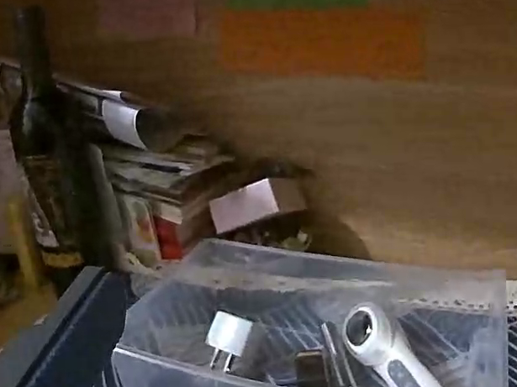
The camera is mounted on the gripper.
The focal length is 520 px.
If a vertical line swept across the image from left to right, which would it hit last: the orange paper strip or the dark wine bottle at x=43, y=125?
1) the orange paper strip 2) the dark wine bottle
1) the orange paper strip
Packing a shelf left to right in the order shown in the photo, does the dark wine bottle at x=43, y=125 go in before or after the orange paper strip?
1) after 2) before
2) before
